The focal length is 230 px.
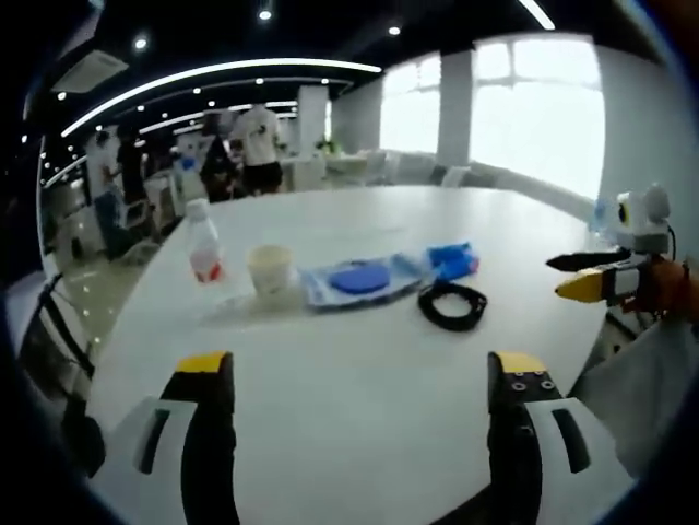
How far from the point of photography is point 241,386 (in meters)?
0.210

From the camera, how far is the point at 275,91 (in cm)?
463.2

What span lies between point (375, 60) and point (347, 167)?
2737 millimetres

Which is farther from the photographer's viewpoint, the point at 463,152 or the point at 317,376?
the point at 463,152

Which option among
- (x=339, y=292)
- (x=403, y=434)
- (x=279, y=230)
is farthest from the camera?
(x=279, y=230)

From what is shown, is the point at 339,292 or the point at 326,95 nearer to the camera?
the point at 339,292

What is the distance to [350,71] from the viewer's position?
13.729 ft

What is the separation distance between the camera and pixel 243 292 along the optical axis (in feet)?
1.208

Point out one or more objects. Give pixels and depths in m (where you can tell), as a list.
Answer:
- pale cup (271,268): 0.303 m
- white round table (360,438): 0.172 m
- small bottle (202,243): 0.259 m
- blue packet (451,260): 0.459 m
- coiled black cable (452,304)
- clear bag (360,279)

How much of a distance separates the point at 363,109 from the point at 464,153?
10.686 ft

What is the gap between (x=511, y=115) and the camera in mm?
1826

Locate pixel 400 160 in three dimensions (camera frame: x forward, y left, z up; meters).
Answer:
(2.352, -0.448, 1.052)

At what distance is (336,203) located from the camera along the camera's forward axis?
885 mm

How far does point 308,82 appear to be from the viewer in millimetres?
4385

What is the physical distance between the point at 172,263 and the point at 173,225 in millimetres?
3187

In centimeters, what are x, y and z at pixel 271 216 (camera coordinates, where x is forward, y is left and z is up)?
(75.0, 30.1, 14.1)

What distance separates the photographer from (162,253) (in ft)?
1.591

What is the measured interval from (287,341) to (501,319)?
33.0cm
